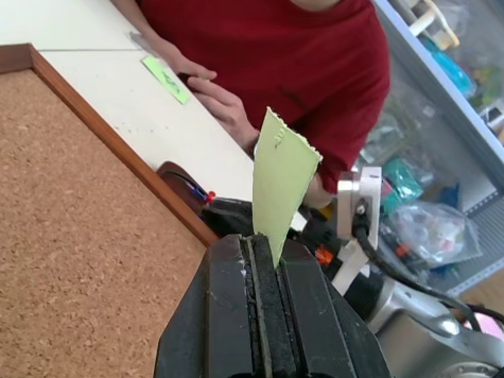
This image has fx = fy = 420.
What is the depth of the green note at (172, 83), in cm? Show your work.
True size ≈ 8.2 cm
Edges: (146, 57), (189, 100)
Apparent size = √((189 − 146)² + (100 − 57)²) = 61 px
Depth = focal length × true size / apparent size = 420 × 8.2 / 61 = 56.5 cm
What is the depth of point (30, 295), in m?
0.170
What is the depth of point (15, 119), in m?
0.236
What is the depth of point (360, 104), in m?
0.738
